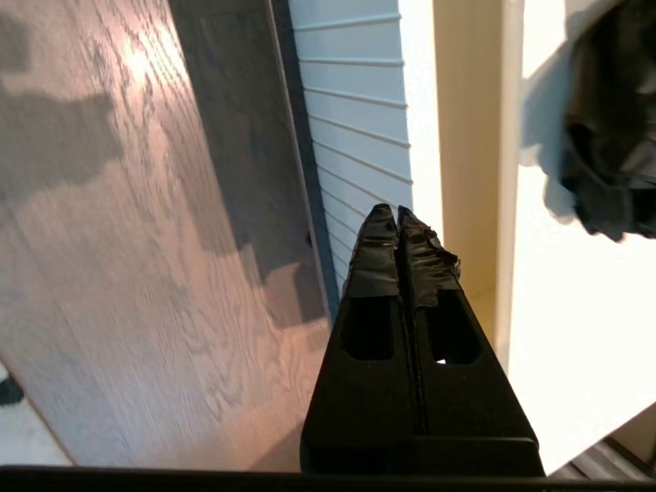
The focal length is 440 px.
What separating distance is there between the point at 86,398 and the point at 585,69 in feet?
2.371

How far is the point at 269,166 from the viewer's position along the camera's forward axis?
647 millimetres

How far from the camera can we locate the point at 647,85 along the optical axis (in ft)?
0.732

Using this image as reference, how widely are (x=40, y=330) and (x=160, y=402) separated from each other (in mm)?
208

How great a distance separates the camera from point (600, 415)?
1.493 ft

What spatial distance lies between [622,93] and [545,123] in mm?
47

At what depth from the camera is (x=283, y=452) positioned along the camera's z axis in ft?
2.834

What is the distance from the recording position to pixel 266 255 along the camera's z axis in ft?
2.279

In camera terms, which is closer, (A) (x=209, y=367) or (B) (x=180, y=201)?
(B) (x=180, y=201)

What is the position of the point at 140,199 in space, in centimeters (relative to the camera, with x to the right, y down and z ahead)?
(-24.5, -6.1, 59.3)

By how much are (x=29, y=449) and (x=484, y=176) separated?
0.713 m

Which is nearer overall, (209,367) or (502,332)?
(502,332)

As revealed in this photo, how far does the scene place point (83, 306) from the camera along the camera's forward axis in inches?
24.01

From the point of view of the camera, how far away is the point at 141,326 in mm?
653

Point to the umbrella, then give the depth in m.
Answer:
(645,123), 0.221 m

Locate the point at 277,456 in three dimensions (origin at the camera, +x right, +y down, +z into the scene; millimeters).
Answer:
(-98, 408, 858)

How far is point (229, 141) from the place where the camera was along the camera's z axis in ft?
2.010
